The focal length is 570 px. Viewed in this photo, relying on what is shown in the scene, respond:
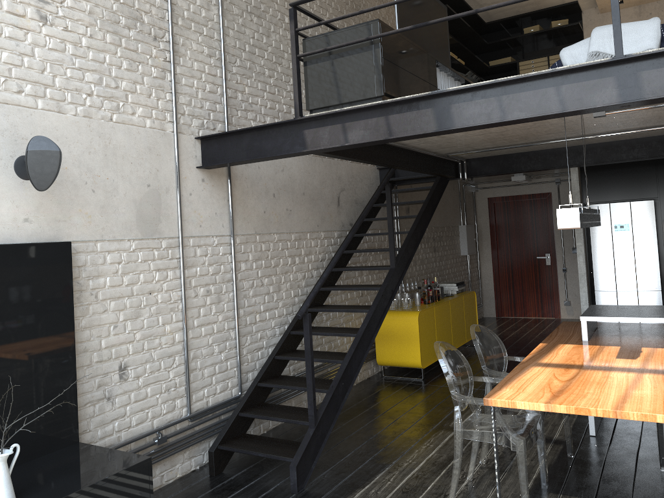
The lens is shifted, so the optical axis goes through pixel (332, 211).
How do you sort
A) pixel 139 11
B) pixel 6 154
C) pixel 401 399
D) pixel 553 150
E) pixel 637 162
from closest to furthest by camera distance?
pixel 6 154 → pixel 139 11 → pixel 401 399 → pixel 553 150 → pixel 637 162

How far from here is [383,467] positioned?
4.09m

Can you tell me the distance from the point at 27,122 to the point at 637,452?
4581 mm

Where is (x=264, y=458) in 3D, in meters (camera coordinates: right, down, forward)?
(-0.52, 1.89, 4.39)

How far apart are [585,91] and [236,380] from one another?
11.0ft

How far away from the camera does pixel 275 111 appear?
5.45 m

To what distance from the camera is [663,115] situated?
15.1 ft

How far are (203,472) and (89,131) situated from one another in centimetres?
255

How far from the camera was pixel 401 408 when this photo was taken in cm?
544

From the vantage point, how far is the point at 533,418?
11.5 ft

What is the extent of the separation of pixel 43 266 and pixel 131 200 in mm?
827

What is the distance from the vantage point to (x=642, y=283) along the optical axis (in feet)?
22.3

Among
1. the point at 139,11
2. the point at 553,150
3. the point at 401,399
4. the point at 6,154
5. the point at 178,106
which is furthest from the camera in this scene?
the point at 553,150

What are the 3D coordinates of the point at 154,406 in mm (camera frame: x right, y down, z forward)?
(-1228, 1347, 3960)

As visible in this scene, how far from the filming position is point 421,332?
253 inches

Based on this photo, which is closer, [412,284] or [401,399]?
[401,399]

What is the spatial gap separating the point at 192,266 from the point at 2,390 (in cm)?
161

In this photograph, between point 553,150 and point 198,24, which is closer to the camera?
point 198,24

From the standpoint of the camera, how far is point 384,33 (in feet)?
12.1

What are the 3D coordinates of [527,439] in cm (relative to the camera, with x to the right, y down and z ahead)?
(111, 129, 325)

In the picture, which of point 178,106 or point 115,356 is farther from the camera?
point 178,106

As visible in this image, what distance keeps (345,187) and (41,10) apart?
3.73 m

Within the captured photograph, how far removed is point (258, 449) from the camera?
4.02 meters
